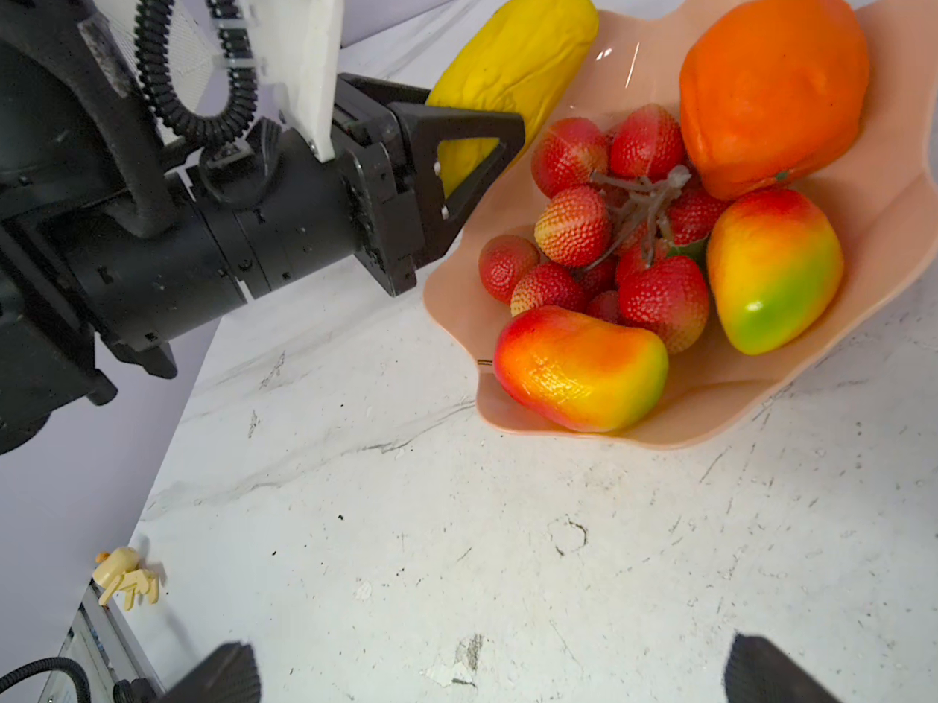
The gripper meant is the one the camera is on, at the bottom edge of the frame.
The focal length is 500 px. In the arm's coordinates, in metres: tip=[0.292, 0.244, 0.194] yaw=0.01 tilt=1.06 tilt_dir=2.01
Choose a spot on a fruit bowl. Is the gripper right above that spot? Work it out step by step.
Fruit bowl: at (879, 199)
Spot straight below the gripper: (718, 646)
Gap right in the image ≈ 0.104 m
Gap up in the image ≈ 0.150 m
Image right, in the arm's axes = (cos(yaw), sin(yaw)) = (cos(0.01), sin(0.01)) = (1.000, 0.010)
Image up, in the arm's axes = (-sin(yaw), cos(yaw)) = (-0.010, 1.000)
Move = gap right · image right + gap up · image up = 0.104 · (1.000, 0.010) + 0.150 · (-0.010, 1.000) = (0.102, 0.151) m
Target = tip + move = (0.292, 0.244) + (0.102, 0.151) = (0.394, 0.395) m
Length of the move = √(0.102² + 0.151²) = 0.182 m
Lined up (within 0.02 m)? 0.182 ≥ 0.02, so no
